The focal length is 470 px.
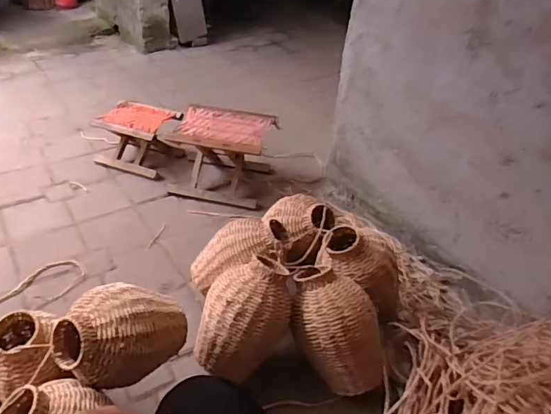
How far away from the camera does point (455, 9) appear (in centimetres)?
117.0

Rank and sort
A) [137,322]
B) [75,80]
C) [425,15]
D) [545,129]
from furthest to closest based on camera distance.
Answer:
[75,80] → [425,15] → [545,129] → [137,322]

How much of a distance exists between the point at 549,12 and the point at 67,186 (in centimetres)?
146.5

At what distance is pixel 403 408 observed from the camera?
39.25 inches

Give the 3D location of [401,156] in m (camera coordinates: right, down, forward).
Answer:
(0.364, -0.154, 1.480)

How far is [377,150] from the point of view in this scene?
156.0 cm

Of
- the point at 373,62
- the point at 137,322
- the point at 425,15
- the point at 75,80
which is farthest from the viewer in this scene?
the point at 75,80

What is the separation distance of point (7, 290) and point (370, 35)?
123.8 cm

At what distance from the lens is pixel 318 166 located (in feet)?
6.525

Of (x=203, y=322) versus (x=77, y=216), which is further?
(x=77, y=216)

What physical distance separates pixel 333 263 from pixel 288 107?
4.067 ft

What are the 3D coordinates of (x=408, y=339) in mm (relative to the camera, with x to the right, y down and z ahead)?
(286, 294, 1110)

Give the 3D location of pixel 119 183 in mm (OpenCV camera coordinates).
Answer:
(-584, -89, 1666)

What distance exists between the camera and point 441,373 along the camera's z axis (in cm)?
104.2

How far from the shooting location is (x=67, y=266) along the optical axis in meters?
1.289

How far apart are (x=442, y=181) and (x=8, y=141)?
5.461 feet

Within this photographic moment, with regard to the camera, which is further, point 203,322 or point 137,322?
point 203,322

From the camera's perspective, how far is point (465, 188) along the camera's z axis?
1342 mm

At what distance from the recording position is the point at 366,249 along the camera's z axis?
44.48 inches

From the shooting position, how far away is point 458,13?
3.839 ft

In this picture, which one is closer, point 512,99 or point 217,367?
point 217,367

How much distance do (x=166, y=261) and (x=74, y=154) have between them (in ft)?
2.377

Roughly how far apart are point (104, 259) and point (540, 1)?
1222 millimetres
